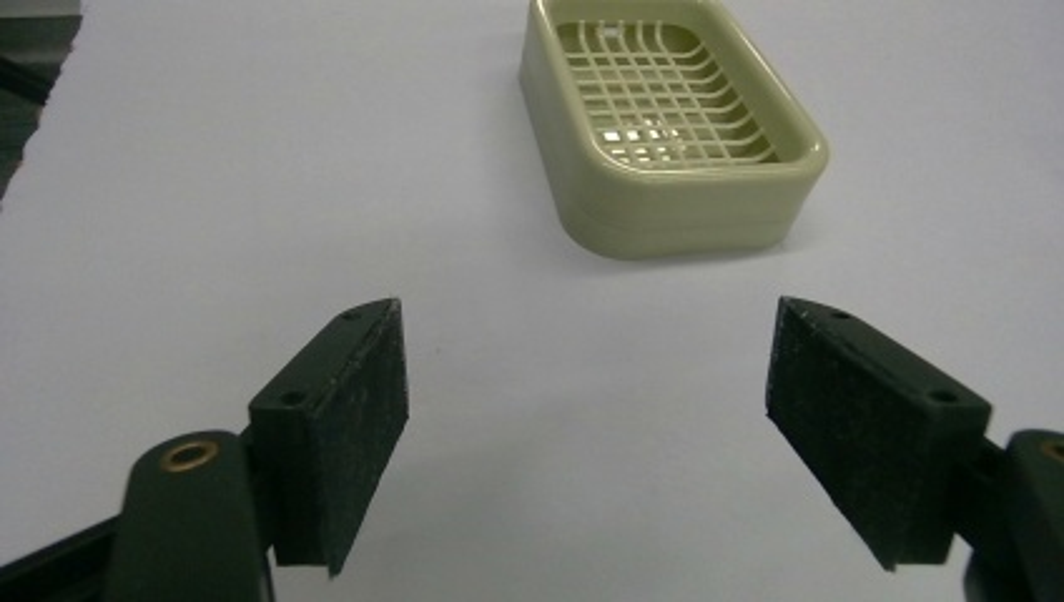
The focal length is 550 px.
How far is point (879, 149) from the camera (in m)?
0.23
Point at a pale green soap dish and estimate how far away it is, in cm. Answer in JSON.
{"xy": [686, 146], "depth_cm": 19.6}
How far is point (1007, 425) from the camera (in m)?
0.16
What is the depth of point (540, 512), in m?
0.13
